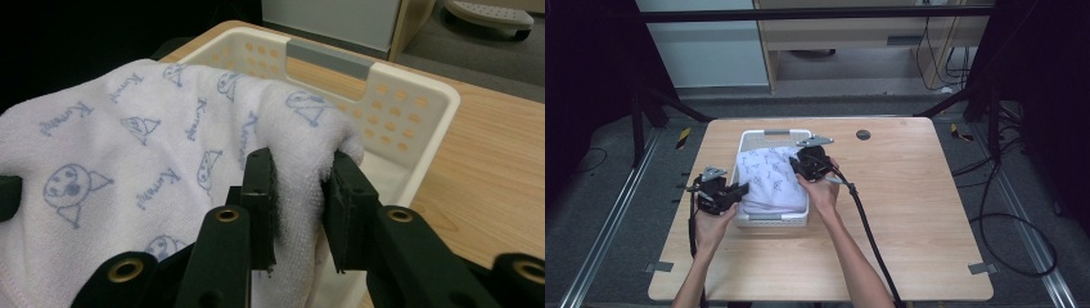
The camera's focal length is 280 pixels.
Q: Estimate how far the spot at pixel 455,244 lies from the towel at pixel 130,159 in the physical scene. Answer in inches.
A: 8.8 inches
Q: Compute the depth of the towel at pixel 130,159 in camera coordinates. Answer in inches.
A: 5.8 inches
Q: I want to know how far the spot at pixel 257,225 is from the camera. Answer in inches.
A: 3.0 inches
